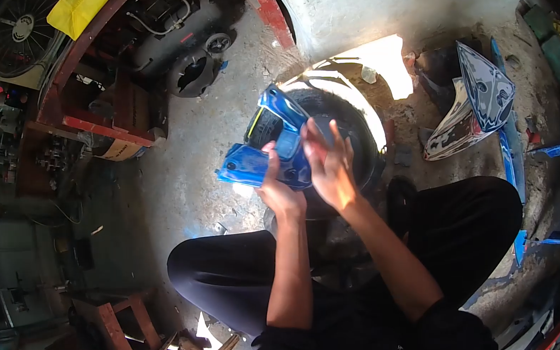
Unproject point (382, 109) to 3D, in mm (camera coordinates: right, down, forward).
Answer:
(353, -230, 678)

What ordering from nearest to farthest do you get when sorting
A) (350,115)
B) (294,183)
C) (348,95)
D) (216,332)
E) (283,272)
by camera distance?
(283,272)
(294,183)
(348,95)
(350,115)
(216,332)

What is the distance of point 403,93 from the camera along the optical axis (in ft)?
2.084

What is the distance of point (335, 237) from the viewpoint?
2.293 feet

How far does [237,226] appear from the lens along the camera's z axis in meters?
0.818

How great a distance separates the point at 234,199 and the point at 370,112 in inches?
23.17

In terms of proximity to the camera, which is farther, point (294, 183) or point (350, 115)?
point (350, 115)

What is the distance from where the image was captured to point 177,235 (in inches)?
35.40

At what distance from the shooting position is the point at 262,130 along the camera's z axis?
0.566 metres

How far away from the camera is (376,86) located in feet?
2.244

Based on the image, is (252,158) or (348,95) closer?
(252,158)

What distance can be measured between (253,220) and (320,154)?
0.499 meters

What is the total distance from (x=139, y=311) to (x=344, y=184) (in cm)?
104.2

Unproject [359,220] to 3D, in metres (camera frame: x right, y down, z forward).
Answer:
(0.125, 0.071, 0.323)

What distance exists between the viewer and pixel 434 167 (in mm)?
605

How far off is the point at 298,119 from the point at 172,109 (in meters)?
0.852

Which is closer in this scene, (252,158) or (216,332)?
(252,158)

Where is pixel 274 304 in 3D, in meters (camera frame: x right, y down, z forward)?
(-0.010, 0.226, 0.335)

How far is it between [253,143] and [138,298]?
909mm

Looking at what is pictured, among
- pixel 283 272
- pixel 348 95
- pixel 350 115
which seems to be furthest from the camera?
pixel 350 115

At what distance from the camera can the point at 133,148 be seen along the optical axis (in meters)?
0.862

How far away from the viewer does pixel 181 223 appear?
0.900m

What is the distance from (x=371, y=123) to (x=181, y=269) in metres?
0.487
